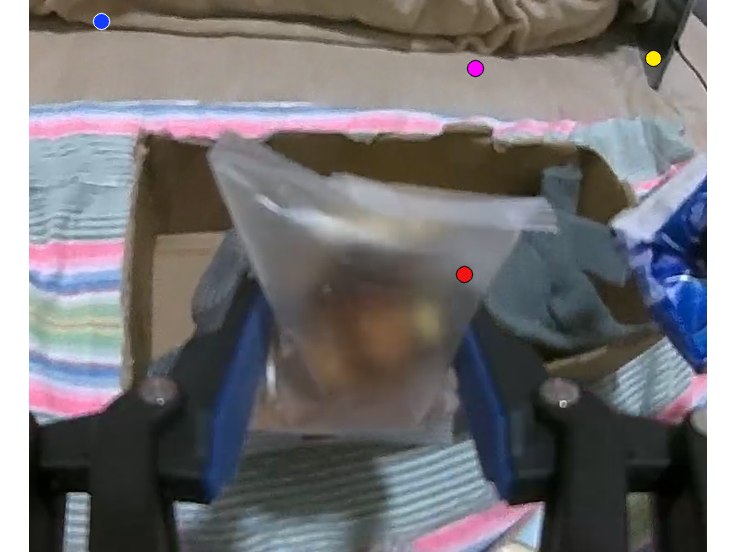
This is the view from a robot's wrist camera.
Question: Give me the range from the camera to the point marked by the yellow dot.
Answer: around 24.8 in

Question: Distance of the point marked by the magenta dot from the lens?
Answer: around 19.2 in

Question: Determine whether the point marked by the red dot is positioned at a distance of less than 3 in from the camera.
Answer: no

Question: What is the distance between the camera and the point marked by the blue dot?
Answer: around 14.1 in

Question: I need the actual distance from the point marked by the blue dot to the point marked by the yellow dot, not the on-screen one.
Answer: around 28.6 in

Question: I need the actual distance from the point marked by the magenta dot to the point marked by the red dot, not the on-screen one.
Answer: around 17.6 in

